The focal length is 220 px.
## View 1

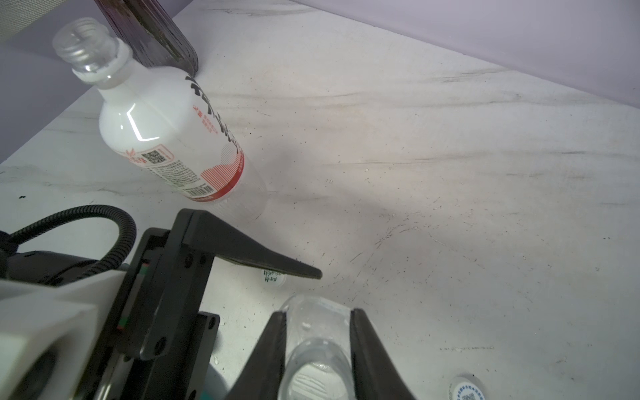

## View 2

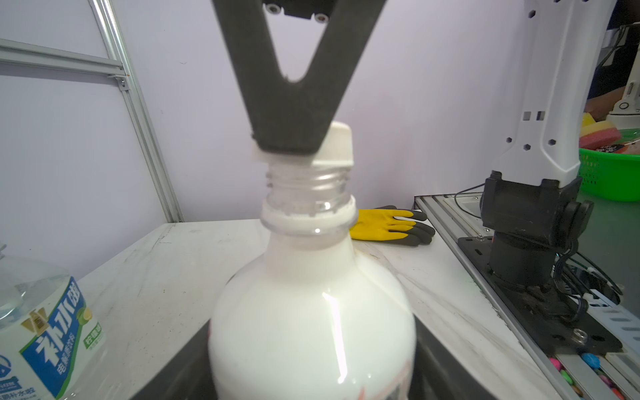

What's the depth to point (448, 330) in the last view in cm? 26.7 cm.
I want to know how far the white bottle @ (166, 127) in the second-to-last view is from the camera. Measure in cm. 14.8 cm.
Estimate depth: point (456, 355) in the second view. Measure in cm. 24.1 cm.
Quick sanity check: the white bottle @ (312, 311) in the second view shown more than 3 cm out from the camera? Yes.
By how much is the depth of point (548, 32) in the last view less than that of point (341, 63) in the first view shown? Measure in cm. 21.2 cm.
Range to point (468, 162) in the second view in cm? 58.7 cm.
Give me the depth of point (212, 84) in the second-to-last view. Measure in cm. 42.6 cm.
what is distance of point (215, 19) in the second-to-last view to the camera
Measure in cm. 50.5 cm.
